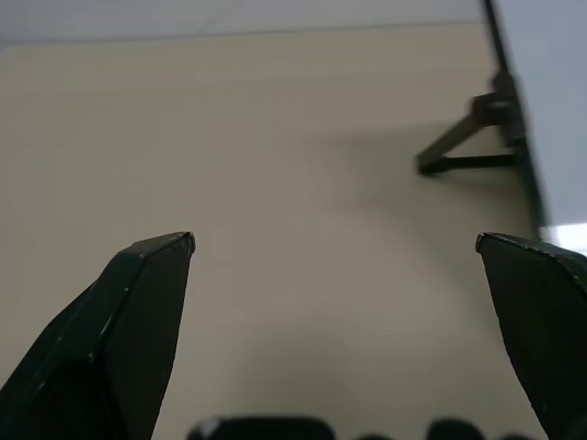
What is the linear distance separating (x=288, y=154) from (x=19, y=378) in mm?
264

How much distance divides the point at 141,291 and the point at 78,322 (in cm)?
1.1

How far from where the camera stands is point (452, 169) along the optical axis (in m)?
0.277

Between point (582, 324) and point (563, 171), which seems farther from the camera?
point (563, 171)

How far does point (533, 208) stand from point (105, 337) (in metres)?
0.167

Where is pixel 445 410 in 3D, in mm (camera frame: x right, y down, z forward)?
(50, 64, 143)

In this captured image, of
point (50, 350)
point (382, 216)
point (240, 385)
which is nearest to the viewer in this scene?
point (50, 350)

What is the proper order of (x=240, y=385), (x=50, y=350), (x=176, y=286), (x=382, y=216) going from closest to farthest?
(x=50, y=350), (x=176, y=286), (x=240, y=385), (x=382, y=216)

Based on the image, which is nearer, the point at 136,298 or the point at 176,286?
the point at 136,298

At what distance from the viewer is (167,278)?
8.4 centimetres

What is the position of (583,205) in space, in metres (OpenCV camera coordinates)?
(0.117, -0.006, 0.171)

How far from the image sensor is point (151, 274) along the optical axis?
76 mm

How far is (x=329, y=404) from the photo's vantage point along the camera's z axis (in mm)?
159

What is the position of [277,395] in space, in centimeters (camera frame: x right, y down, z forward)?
(-0.6, 6.5, 16.0)

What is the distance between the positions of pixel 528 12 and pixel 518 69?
1.25 inches

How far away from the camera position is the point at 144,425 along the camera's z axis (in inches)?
2.83

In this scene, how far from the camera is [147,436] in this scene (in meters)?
0.073

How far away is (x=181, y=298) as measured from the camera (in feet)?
0.309

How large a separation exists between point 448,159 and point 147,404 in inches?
9.67

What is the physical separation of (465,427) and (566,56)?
19.7 centimetres

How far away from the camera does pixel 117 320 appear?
64 millimetres

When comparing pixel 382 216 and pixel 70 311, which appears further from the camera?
pixel 382 216

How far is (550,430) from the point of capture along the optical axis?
0.075m
